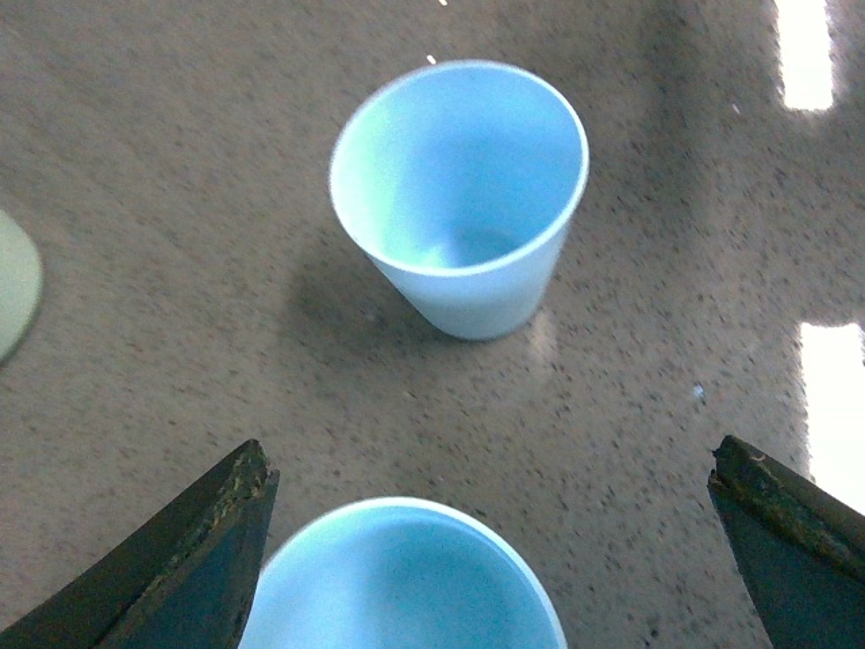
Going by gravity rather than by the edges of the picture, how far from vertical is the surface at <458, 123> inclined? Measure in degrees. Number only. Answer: 7
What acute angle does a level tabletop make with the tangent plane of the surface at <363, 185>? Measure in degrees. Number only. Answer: 85
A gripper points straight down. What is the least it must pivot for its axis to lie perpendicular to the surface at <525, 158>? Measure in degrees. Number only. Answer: 87
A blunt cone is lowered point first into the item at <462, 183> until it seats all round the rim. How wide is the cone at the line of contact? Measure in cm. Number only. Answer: 7
